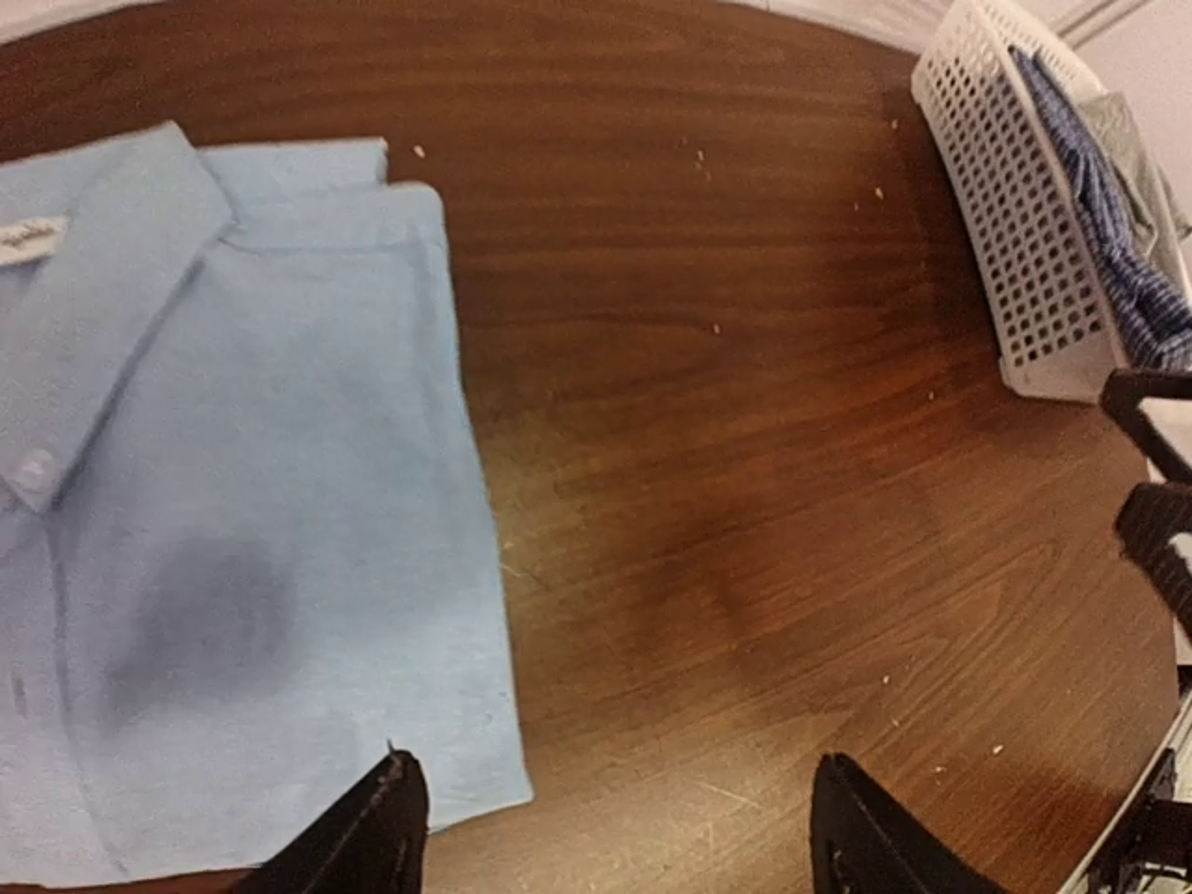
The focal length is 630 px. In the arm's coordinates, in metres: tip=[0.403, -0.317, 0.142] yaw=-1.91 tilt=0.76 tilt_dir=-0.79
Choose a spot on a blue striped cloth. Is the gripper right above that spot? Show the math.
Blue striped cloth: at (1118, 243)
Spot straight below the gripper: (480, 697)
Gap right in the picture ≈ 0.279 m
Gap up in the picture ≈ 0.202 m
Picture right, in the arm's axes = (cos(yaw), sin(yaw)) = (cos(-1.91), sin(-1.91)) = (-0.333, -0.943)
Picture up, in the arm's axes = (-sin(yaw), cos(yaw)) = (0.943, -0.333)
Move = gap right × picture right + gap up × picture up = 0.279 × (-0.333, -0.943) + 0.202 × (0.943, -0.333) = (0.098, -0.330) m
Target = tip + move = (0.403, -0.317) + (0.098, -0.330) = (0.501, -0.647) m
Length of the move = √(0.098² + (-0.330)²) = 0.344 m
Lined up (within 0.02 m)? 0.344 ≥ 0.02, so no
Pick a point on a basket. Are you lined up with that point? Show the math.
Basket: at (1015, 205)
Spot straight below the gripper: (480, 697)
Gap right in the picture ≈ 0.301 m
Gap up in the picture ≈ 0.272 m
Picture right, in the arm's axes = (cos(yaw), sin(yaw)) = (cos(-1.91), sin(-1.91)) = (-0.333, -0.943)
Picture up, in the arm's axes = (-sin(yaw), cos(yaw)) = (0.943, -0.333)
Move = gap right × picture right + gap up × picture up = 0.301 × (-0.333, -0.943) + 0.272 × (0.943, -0.333) = (0.156, -0.374) m
Target = tip + move = (0.403, -0.317) + (0.156, -0.374) = (0.559, -0.691) m
Length of the move = √(0.156² + (-0.374)²) = 0.405 m
Lined up (within 0.02 m)? 0.405 ≥ 0.02, so no
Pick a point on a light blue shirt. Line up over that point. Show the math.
Light blue shirt: at (224, 522)
Spot straight below the gripper: (480, 697)
Gap right in the picture ≈ -0.092 m
Gap up in the picture ≈ 0.053 m
Picture right, in the arm's axes = (cos(yaw), sin(yaw)) = (cos(-1.91), sin(-1.91)) = (-0.333, -0.943)
Picture up, in the arm's axes = (-sin(yaw), cos(yaw)) = (0.943, -0.333)
Move = gap right × picture right + gap up × picture up = -0.092 × (-0.333, -0.943) + 0.053 × (0.943, -0.333) = (0.081, 0.069) m
Target = tip + move = (0.403, -0.317) + (0.081, 0.069) = (0.484, -0.248) m
Length of the move = √(0.081² + 0.069²) = 0.106 m
Lined up before the move (within 0.02 m)? 0.106 ≥ 0.02, so no
